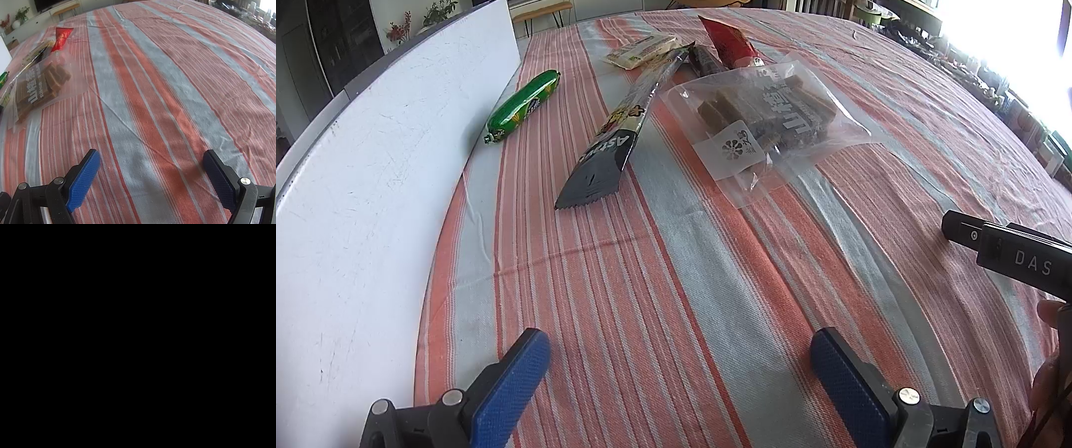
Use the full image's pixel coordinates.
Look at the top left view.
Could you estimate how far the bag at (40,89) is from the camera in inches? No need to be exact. ~6 in
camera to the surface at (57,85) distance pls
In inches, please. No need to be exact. ~6 in
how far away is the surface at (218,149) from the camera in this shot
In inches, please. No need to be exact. ~4 in
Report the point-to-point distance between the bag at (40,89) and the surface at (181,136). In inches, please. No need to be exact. ~7 in
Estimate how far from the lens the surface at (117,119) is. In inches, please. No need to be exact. ~6 in
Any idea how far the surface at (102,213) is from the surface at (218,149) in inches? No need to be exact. ~5 in
